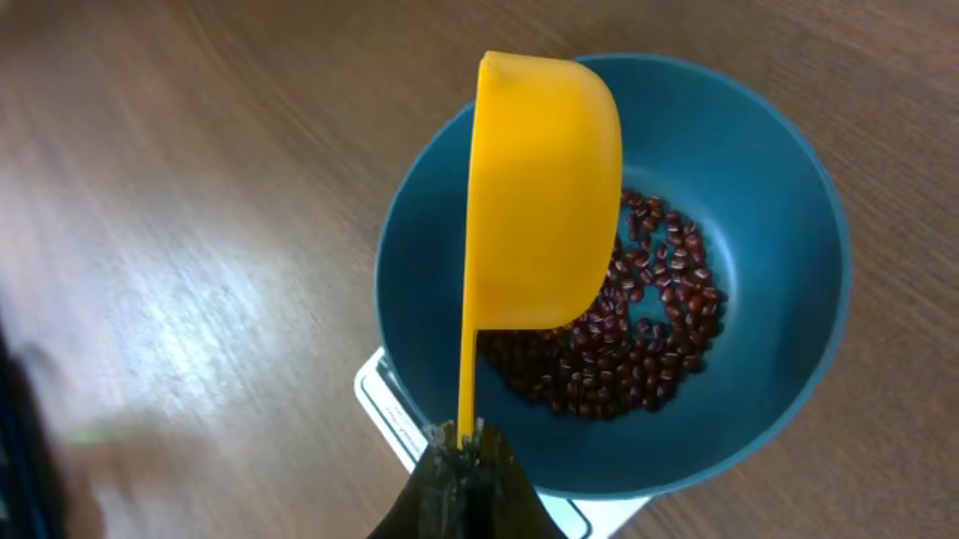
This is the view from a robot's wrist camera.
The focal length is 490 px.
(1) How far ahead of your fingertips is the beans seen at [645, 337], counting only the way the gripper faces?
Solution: It's 116 millimetres.
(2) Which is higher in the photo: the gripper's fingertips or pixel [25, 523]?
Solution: In the photo, the gripper's fingertips appear higher than pixel [25, 523].
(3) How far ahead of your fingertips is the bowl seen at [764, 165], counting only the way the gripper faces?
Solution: It's 109 millimetres.
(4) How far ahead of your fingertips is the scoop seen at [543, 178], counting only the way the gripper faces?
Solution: It's 26 millimetres.
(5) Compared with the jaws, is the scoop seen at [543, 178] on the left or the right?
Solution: I'd say right.
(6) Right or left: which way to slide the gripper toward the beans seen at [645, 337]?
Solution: The answer is right.
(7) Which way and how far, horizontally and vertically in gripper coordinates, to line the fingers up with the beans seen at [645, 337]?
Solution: Shift 76 millimetres to the right and 49 millimetres down.
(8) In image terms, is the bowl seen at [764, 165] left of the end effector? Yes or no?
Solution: No
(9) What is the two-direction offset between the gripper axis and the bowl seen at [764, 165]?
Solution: The in-plane displacement from the gripper axis to the bowl seen at [764, 165] amounts to 107 millimetres to the right and 31 millimetres up.
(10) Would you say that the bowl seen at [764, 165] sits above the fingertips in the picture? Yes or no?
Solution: Yes.
